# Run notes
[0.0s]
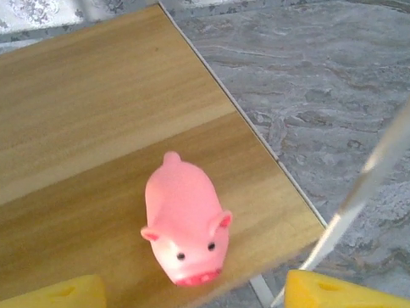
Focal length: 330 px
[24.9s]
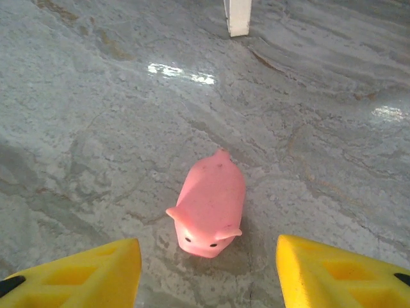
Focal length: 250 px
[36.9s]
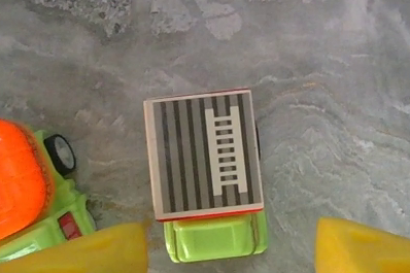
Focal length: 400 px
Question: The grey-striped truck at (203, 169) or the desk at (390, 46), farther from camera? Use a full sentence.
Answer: Comparing the grey-striped truck at (203, 169) with the desk at (390, 46), the object at greater depth is the desk.

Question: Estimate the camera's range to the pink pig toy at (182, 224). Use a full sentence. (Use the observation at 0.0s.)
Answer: The pink pig toy at (182, 224) sits 11.8 centimetres from the camera.

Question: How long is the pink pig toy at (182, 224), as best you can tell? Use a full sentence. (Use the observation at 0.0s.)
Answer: Lengthwise, the pink pig toy at (182, 224) comes in at around 4.6 centimetres.

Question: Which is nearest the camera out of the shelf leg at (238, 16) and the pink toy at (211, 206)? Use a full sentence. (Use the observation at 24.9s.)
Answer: In the comparison between the shelf leg at (238, 16) and the pink toy at (211, 206), the closer to the camera is the pink toy.

